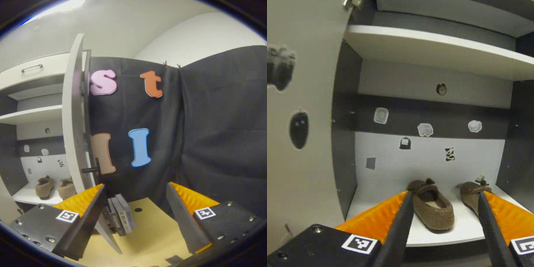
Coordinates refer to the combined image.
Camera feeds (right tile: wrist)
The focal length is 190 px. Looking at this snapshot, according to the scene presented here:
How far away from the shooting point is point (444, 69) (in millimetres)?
500

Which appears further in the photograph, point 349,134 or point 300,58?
point 349,134

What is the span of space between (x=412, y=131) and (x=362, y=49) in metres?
0.295

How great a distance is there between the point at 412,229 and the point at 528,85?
1.797ft

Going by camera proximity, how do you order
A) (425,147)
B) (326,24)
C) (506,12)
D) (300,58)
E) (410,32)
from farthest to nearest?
(425,147) > (506,12) > (410,32) > (326,24) > (300,58)

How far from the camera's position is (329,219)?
0.731ft

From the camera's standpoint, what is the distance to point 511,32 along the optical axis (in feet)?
1.381

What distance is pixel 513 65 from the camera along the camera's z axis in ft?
1.027

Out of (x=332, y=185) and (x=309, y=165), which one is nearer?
(x=309, y=165)

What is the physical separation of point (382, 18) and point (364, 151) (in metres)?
0.457

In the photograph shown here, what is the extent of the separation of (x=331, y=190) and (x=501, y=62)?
0.403 m

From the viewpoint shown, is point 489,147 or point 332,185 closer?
point 332,185

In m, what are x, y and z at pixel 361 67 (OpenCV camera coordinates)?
(-0.120, -0.208, 0.497)

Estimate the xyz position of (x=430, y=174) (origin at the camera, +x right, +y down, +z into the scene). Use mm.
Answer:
(92, 153, 584)

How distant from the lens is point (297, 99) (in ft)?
0.482

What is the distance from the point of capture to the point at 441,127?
1.794 feet

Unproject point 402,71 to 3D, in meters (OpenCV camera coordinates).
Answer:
(0.001, -0.197, 0.504)

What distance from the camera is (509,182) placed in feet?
1.696

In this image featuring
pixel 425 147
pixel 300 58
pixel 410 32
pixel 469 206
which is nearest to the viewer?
pixel 300 58

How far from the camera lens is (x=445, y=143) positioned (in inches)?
22.01

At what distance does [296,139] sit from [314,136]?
0.040 m

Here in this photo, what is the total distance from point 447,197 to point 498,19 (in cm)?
61.5

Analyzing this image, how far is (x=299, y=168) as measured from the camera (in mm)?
159
